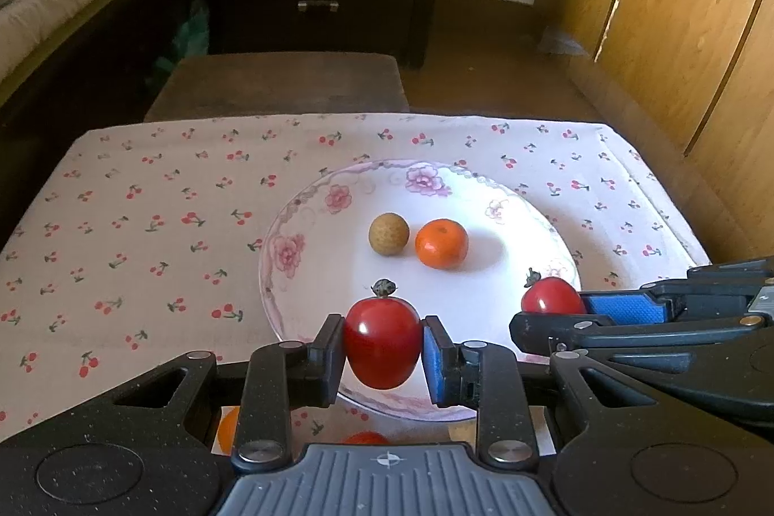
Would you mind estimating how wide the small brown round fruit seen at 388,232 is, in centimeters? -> ~2.5 centimeters
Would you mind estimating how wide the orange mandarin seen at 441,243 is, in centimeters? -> ~3.3 centimeters
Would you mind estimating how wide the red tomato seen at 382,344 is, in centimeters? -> ~3.1 centimeters
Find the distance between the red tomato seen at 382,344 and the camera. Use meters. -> ~0.137 meters
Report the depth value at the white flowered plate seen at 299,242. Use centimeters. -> ~25.1 centimeters
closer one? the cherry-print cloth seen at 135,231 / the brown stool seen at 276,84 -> The cherry-print cloth
